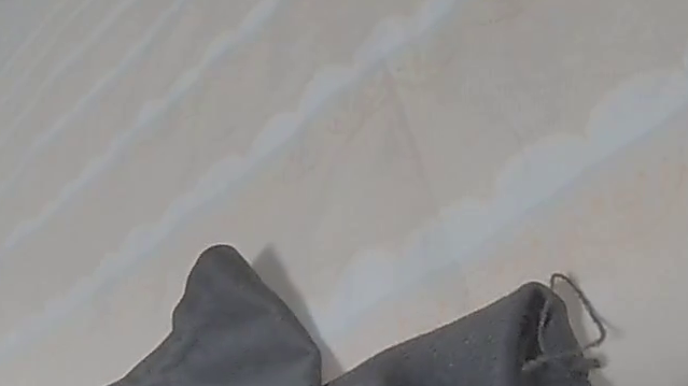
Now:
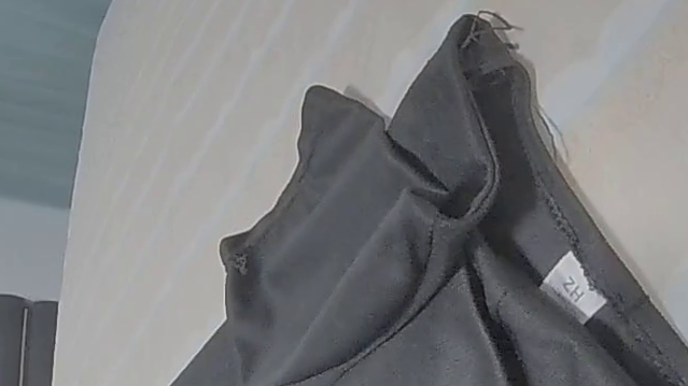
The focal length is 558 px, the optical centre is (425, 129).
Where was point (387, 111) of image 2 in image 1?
[331, 345]
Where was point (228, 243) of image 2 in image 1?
out of view
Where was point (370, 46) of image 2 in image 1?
[320, 203]
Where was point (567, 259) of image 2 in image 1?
out of view
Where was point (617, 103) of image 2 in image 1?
out of view
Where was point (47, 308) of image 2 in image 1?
out of view
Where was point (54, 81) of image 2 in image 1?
out of view
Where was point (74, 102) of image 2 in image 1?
out of view
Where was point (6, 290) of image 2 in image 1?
out of view
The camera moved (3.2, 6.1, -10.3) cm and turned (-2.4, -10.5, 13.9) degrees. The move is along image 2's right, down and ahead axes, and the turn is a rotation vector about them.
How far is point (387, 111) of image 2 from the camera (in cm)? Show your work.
In image 1: (331, 345)
Lens distortion: too large to triangulate
Depth by eye ≈ 25.5 cm
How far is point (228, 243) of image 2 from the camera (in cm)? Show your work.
In image 1: out of view, so can't triangulate
Depth by eye ≈ 30.2 cm
